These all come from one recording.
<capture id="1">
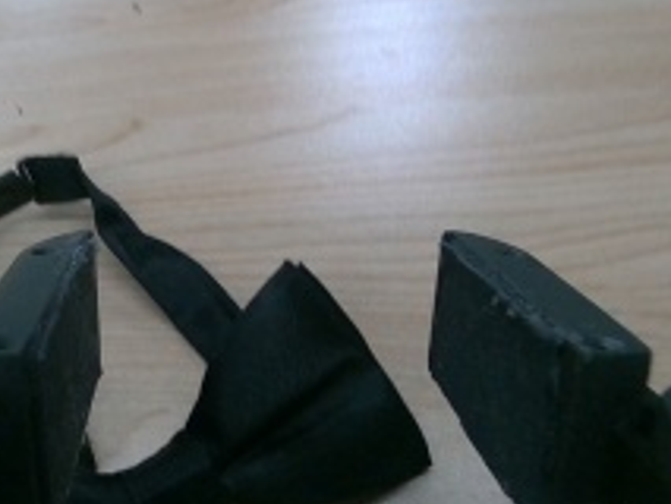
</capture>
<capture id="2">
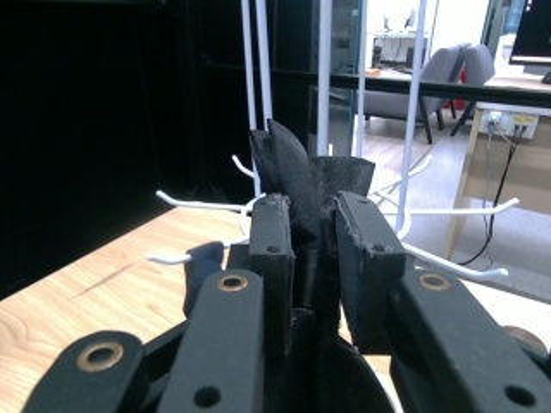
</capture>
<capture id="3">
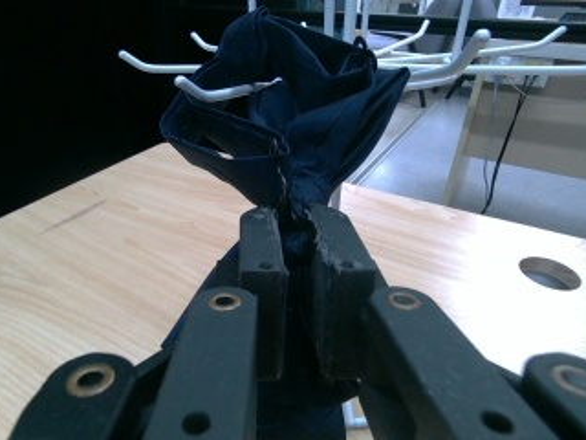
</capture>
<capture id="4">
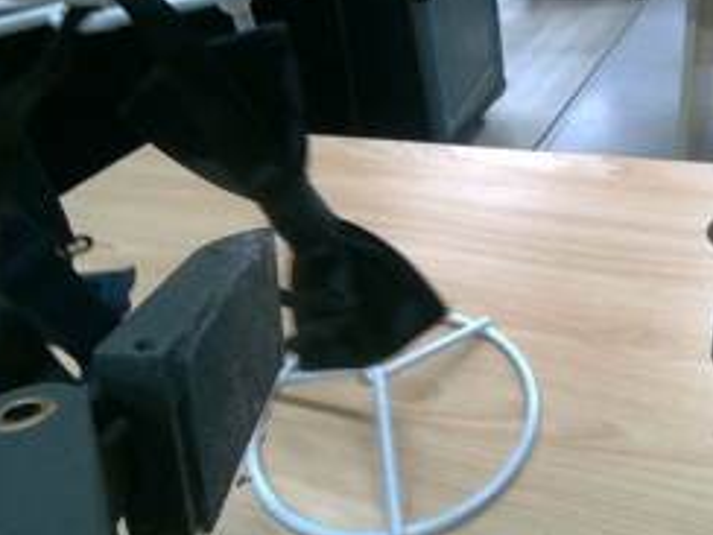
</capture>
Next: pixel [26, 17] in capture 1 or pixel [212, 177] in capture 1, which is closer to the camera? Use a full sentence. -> From the camera's viewpoint, the closer of pixel [26, 17] in capture 1 and pixel [212, 177] in capture 1 is pixel [212, 177] in capture 1.
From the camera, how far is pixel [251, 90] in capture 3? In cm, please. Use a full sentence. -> The camera is separated from pixel [251, 90] in capture 3 by 15.3 centimetres.
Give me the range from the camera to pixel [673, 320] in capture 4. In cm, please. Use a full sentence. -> The range from the camera to pixel [673, 320] in capture 4 is 30.6 centimetres.
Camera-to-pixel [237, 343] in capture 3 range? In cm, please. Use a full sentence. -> The camera is separated from pixel [237, 343] in capture 3 by 6.0 centimetres.
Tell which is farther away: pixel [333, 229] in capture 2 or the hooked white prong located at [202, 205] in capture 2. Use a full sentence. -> Measured from the camera, the farther of pixel [333, 229] in capture 2 and the hooked white prong located at [202, 205] in capture 2 is the hooked white prong located at [202, 205] in capture 2.
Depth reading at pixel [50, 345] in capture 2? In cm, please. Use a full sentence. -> The distance between the lens and pixel [50, 345] in capture 2 is 40.0 centimetres.
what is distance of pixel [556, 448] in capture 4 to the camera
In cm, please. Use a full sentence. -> In camera coordinates, pixel [556, 448] in capture 4 has a depth of 26.5 centimetres.
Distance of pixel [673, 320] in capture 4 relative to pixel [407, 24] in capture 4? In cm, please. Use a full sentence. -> The segment joining pixel [407, 24] in capture 4 and pixel [673, 320] in capture 4 has a length of 127.3 centimetres.
